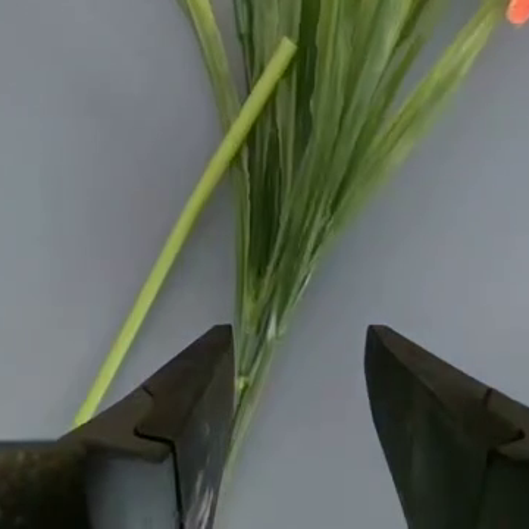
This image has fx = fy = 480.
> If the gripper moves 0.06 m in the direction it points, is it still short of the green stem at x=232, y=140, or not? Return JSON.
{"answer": false}
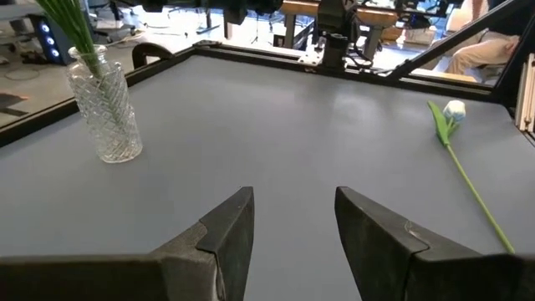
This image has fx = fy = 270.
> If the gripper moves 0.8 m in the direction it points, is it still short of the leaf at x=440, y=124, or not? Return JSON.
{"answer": false}
